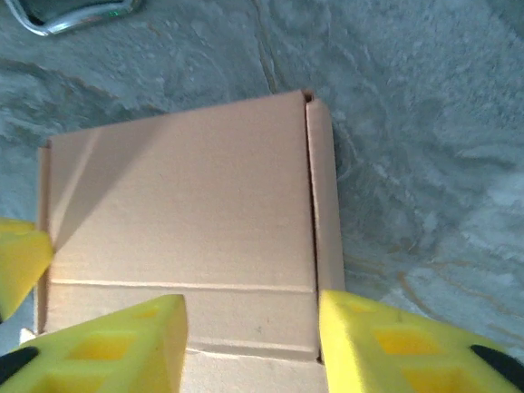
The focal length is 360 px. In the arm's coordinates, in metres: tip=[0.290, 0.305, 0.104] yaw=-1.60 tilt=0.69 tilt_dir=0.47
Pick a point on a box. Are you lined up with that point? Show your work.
Box: at (176, 202)
Going straight down, the gripper lands at: (294, 286)
Gap right in the picture ≈ -0.052 m
Gap up in the picture ≈ 0.033 m
Picture right, in the arm's axes = (cos(yaw), sin(yaw)) = (cos(-1.60), sin(-1.60)) = (-0.029, -1.000)
Picture up, in the arm's axes = (-sin(yaw), cos(yaw)) = (1.000, -0.029)
Move = gap right × picture right + gap up × picture up = -0.052 × (-0.029, -1.000) + 0.033 × (1.000, -0.029) = (0.035, 0.051) m
Goal = tip + move = (0.290, 0.305) + (0.035, 0.051) = (0.325, 0.356) m
Length of the move = √(0.035² + 0.051²) = 0.062 m
Lined up (within 0.02 m)? 0.062 ≥ 0.02, so no
